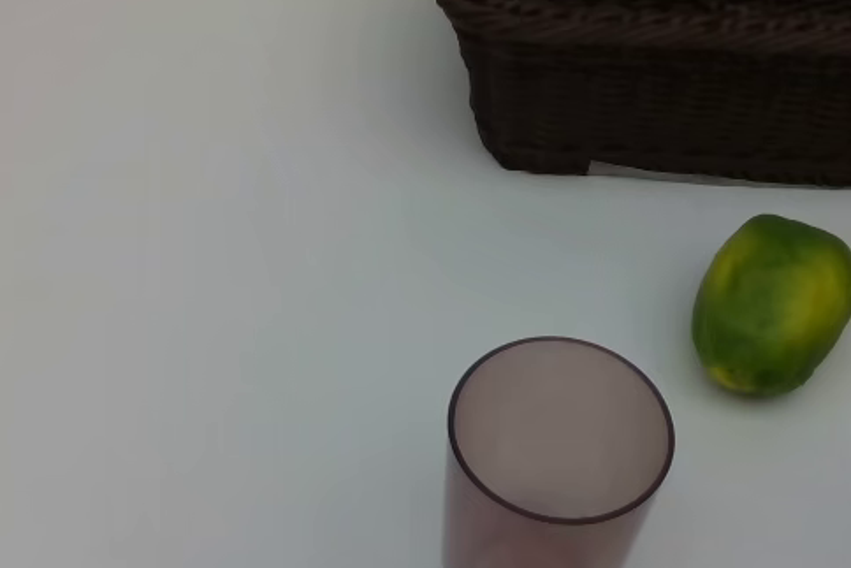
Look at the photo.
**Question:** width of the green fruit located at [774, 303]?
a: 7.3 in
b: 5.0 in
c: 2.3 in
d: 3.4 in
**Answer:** c: 2.3 in

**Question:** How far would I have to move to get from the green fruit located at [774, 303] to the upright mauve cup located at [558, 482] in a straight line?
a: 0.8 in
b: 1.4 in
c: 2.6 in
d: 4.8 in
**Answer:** d: 4.8 in

